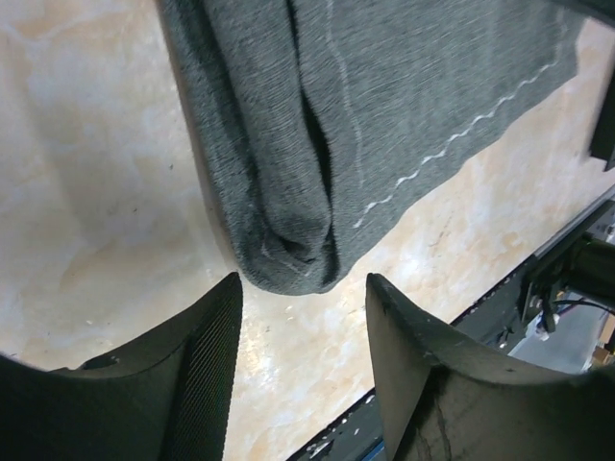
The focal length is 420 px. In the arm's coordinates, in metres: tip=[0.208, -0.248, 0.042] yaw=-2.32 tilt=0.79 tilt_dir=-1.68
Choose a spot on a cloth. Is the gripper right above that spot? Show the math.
Cloth: pixel (350, 93)
Where the gripper would land: (279, 267)
Offset right in the image ≈ 0.036 m
Offset up in the image ≈ 0.061 m
Image right, in the arm's axes = (cos(yaw), sin(yaw)) = (cos(-2.32), sin(-2.32)) = (-0.681, -0.732)
Image up, in the arm's axes = (-sin(yaw), cos(yaw)) = (0.732, -0.681)
Move = offset right × image right + offset up × image up = 0.036 × (-0.681, -0.732) + 0.061 × (0.732, -0.681) = (0.020, -0.068) m
Goal = tip + move = (0.208, -0.248) + (0.020, -0.068) = (0.228, -0.316) m
Distance to move = √(0.020² + (-0.068)²) = 0.071 m
Lined up (within 0.02 m)? 0.071 ≥ 0.02, so no
